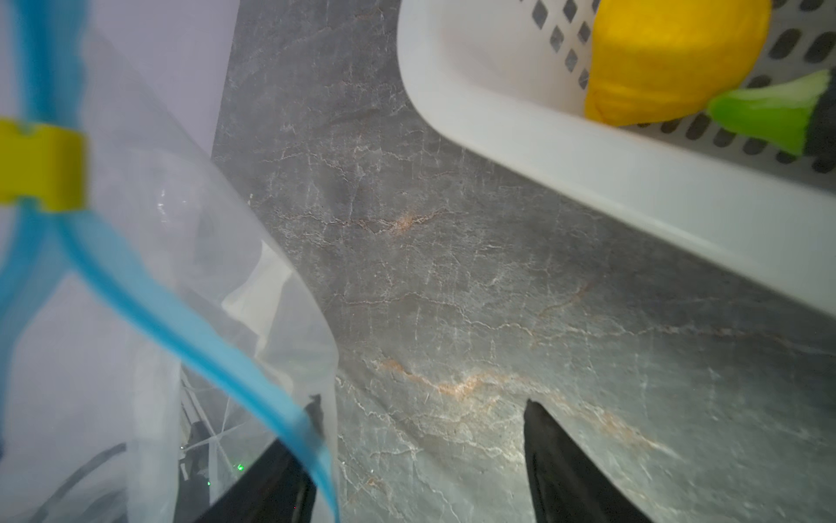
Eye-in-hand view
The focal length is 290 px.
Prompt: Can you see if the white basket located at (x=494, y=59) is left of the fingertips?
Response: no

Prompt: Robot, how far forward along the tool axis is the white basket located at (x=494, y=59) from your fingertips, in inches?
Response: I'd say 2 inches.

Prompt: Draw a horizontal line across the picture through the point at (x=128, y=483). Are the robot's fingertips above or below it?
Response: The robot's fingertips appear above the point at (x=128, y=483) in the picture.

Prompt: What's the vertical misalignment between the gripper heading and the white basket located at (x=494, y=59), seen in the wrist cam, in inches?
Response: About 4 inches up.

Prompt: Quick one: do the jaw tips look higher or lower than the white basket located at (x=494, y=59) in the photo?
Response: The jaw tips are lower in the photo.

